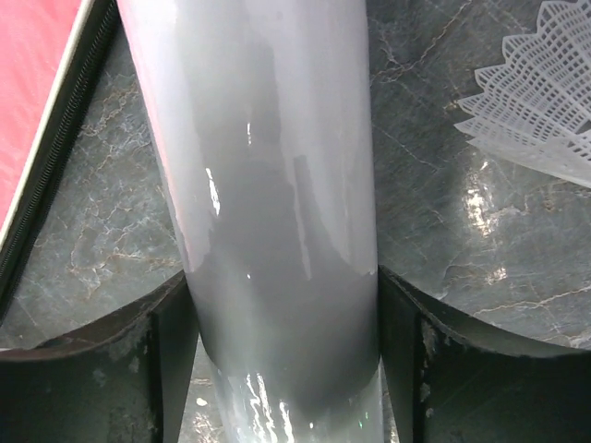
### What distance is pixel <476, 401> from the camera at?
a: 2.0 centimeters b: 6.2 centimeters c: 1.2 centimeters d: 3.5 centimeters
b: 6.2 centimeters

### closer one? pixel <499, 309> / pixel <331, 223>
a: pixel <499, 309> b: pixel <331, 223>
b: pixel <331, 223>

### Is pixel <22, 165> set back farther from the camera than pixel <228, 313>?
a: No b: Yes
b: Yes

